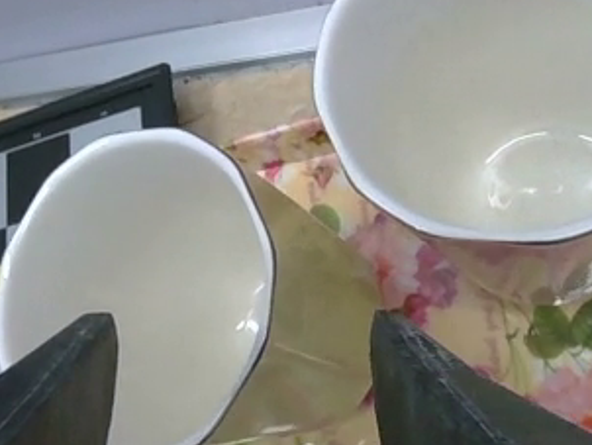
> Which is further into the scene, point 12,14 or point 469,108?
point 12,14
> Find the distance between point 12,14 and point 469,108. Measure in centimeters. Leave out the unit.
24.0
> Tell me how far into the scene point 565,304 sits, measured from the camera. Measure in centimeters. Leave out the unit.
25.0
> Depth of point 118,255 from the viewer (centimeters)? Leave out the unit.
20.8
